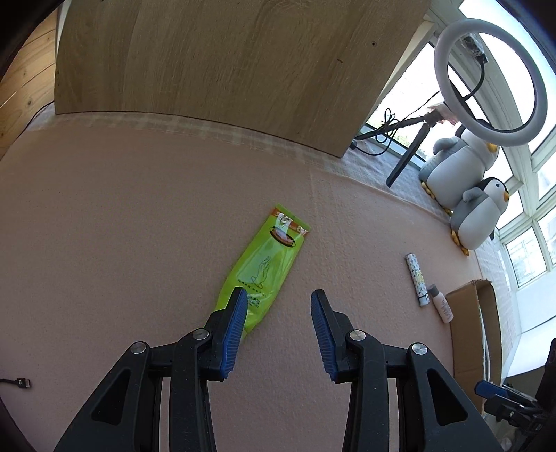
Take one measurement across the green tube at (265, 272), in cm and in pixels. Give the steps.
Physical size ≈ 4.3 cm
Endpoints: (240, 257), (282, 283)
Size in the image = √((282 - 240)² + (283 - 257)²) = 49 px
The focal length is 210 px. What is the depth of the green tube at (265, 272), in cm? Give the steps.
Depth = focal length · physical size / size in the image = 210 · 4.3 / 49 = 18.4 cm
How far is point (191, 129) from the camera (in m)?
0.252
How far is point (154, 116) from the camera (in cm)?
24.0
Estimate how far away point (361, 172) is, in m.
0.356
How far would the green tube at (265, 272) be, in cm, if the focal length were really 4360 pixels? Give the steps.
Depth = focal length · physical size / size in the image = 4360 · 4.3 / 49 = 382.6 cm
